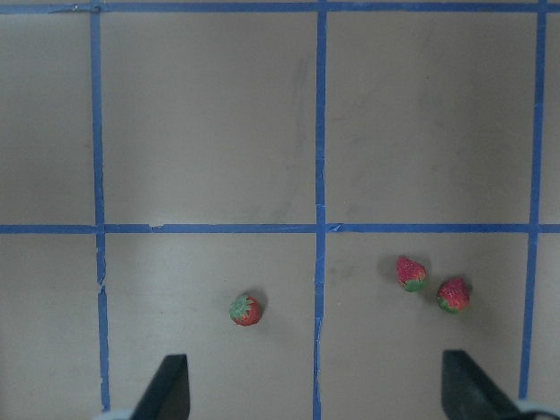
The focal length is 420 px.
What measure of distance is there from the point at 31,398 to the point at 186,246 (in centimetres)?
25.3

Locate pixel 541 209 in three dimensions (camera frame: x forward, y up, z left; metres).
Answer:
(0.454, 0.001, -0.286)

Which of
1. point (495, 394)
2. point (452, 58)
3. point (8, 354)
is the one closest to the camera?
point (495, 394)

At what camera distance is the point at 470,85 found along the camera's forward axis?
443 millimetres

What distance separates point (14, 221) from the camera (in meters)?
0.457

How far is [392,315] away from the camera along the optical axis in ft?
1.530

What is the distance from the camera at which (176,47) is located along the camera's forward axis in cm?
44.0

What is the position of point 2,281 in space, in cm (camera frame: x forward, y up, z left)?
(46.2, -7.9, 30.9)

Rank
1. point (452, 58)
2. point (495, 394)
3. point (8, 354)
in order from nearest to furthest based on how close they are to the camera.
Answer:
point (495, 394), point (452, 58), point (8, 354)

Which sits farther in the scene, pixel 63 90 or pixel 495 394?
pixel 63 90

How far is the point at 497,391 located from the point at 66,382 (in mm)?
490

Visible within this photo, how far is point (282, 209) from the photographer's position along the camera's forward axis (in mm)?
455

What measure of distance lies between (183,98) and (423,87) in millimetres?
255

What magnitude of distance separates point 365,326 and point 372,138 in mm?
208

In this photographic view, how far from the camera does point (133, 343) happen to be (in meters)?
0.469

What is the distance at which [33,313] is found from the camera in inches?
18.32

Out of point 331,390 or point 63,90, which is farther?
point 331,390

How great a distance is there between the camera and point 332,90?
1.455ft

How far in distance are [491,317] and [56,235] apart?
491 millimetres

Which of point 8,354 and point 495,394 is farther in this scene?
point 8,354

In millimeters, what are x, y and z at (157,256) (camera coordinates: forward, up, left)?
(460, -52, 135)

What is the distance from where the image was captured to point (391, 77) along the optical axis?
17.41 inches

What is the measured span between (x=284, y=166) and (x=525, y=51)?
0.282 m
